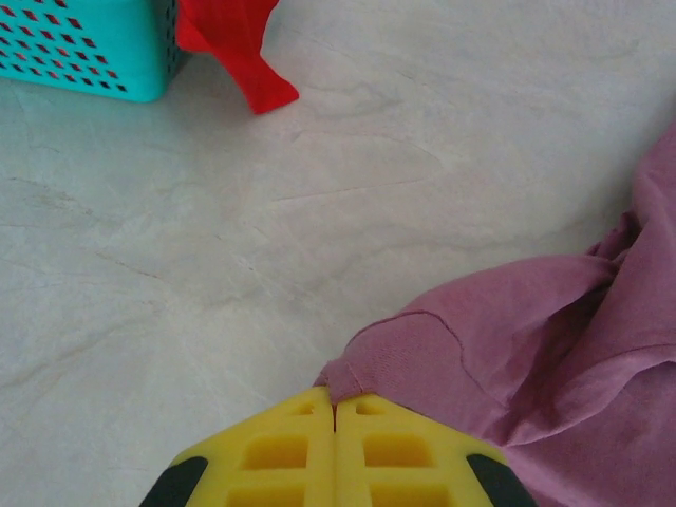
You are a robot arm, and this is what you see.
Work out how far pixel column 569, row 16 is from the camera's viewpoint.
37 centimeters

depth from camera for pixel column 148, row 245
23 centimeters

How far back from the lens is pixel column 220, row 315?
22 centimeters

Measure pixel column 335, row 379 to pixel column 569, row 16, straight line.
42 centimeters

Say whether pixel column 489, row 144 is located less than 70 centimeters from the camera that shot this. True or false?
true

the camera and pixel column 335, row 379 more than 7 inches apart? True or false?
false

